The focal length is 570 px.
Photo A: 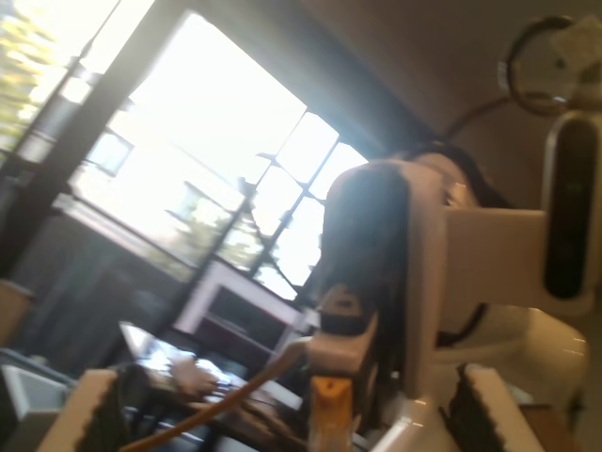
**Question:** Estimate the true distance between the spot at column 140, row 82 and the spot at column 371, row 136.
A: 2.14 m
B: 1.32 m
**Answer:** B

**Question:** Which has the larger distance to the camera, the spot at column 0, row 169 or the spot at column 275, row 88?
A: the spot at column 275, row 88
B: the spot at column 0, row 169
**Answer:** A

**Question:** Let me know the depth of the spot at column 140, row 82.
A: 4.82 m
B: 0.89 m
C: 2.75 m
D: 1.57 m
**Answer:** C

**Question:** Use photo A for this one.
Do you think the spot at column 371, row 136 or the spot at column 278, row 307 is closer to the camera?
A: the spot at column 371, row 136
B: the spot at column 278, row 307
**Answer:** B

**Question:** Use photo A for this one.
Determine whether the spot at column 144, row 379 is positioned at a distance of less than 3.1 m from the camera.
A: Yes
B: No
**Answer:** A

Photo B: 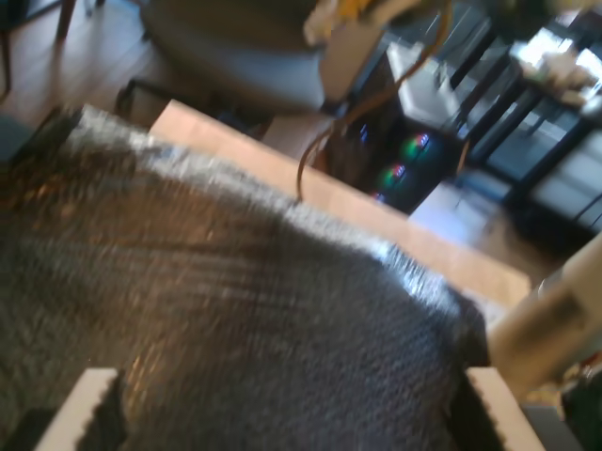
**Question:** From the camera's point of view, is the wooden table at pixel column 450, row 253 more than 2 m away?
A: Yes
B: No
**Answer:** B

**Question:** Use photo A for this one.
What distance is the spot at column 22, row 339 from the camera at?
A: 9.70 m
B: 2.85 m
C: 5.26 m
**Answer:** B

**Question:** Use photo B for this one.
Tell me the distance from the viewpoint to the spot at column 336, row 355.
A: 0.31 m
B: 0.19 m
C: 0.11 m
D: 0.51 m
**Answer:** D

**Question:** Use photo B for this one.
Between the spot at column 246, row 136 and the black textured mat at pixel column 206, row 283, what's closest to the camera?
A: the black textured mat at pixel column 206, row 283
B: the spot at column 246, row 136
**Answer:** A

